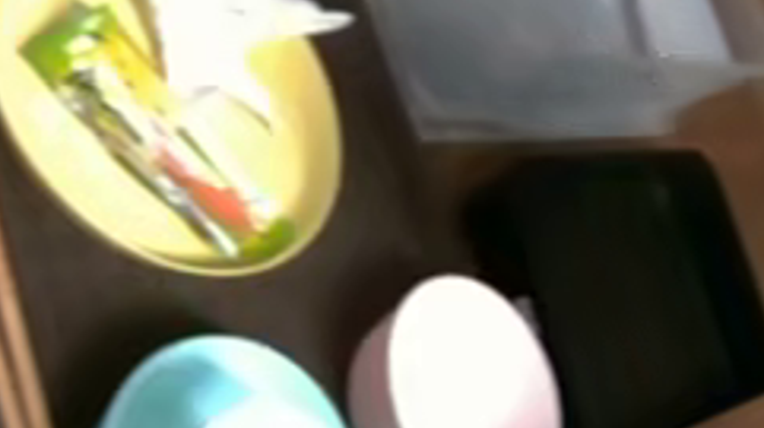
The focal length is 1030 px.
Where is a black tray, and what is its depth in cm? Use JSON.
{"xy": [641, 305], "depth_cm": 71.4}
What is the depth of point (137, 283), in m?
0.442
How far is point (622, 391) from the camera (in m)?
0.669
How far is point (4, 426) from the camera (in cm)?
38.2
